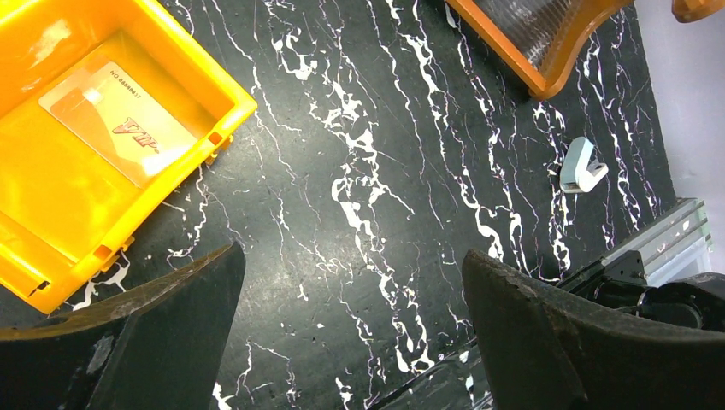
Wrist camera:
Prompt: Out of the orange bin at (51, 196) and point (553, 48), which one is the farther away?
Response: point (553, 48)

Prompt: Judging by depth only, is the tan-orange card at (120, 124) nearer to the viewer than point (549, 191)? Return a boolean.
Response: true

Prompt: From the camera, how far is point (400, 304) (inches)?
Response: 14.4 in

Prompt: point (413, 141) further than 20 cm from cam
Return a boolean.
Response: true

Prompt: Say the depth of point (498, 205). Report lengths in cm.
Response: 42.0 cm

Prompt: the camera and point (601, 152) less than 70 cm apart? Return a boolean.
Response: true

